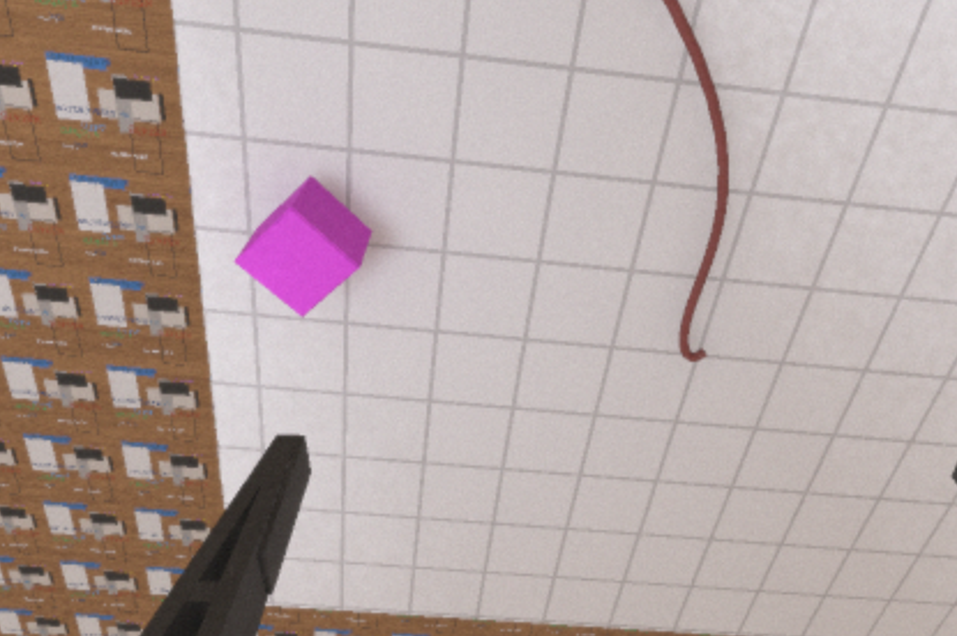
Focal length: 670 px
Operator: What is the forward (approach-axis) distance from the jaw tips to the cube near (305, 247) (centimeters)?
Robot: 23.4 cm
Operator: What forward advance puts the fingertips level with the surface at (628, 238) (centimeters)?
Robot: 28.4 cm
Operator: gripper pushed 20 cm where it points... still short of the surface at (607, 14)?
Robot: yes
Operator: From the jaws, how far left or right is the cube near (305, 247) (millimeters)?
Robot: 119 mm to the left
